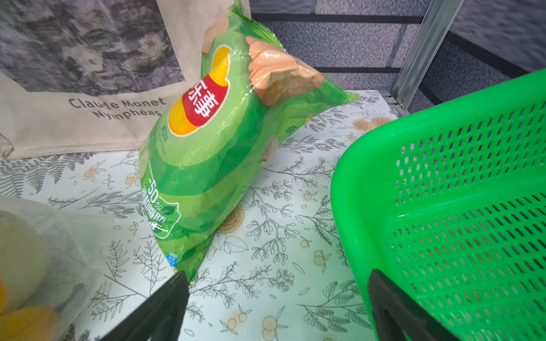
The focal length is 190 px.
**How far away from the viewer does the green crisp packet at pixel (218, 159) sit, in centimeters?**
About 14.1 centimeters.

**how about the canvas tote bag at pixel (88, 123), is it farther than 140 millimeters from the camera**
Yes

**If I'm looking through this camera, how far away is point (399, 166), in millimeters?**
About 177 millimeters.

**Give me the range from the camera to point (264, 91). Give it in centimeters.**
I'd estimate 12.4 centimeters.

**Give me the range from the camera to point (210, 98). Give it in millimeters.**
The depth is 134 millimeters.

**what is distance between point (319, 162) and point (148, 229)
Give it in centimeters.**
The distance is about 21.7 centimeters.

